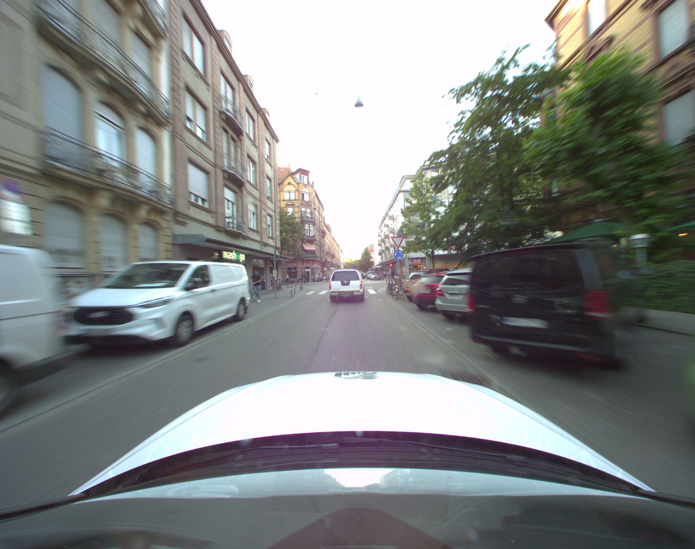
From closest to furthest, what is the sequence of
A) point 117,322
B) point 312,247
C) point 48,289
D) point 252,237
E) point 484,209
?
1. point 48,289
2. point 117,322
3. point 484,209
4. point 252,237
5. point 312,247

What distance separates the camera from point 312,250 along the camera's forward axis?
49619 millimetres

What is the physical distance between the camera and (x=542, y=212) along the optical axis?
43.6 feet

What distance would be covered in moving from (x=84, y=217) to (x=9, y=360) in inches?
272

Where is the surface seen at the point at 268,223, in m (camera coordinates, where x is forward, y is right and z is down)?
(24.51, -7.88, -4.60)

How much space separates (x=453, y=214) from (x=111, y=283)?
41.5 ft

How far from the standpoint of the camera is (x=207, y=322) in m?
6.71

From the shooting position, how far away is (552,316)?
12.0 feet

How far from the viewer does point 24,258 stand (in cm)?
309

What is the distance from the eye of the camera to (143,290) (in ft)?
17.7

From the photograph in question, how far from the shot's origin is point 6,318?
111 inches

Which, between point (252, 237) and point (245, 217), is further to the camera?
point (252, 237)

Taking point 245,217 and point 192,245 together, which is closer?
point 192,245

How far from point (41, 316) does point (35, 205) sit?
5559mm

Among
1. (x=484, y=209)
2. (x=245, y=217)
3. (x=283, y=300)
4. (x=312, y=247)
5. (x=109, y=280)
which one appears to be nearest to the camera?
(x=109, y=280)

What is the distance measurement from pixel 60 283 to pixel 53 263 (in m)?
0.29

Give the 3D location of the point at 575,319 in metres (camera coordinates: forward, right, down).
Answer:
(3.44, 2.96, 0.61)

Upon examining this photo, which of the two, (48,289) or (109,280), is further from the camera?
(109,280)

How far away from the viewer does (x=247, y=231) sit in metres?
18.7

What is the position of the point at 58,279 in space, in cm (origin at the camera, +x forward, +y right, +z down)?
(336, -380, 8)

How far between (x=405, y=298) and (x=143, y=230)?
40.2 feet

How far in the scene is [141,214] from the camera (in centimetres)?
927

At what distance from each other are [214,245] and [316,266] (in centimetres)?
3817
